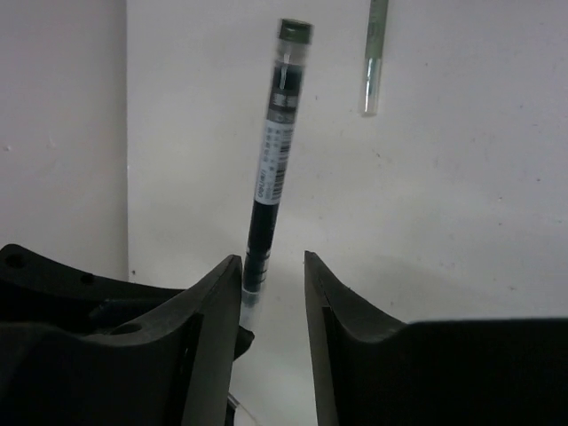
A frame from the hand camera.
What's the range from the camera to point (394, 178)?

around 25.3 centimetres

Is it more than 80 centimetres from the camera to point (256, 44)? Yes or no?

no

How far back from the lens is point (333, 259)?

around 30.2 centimetres

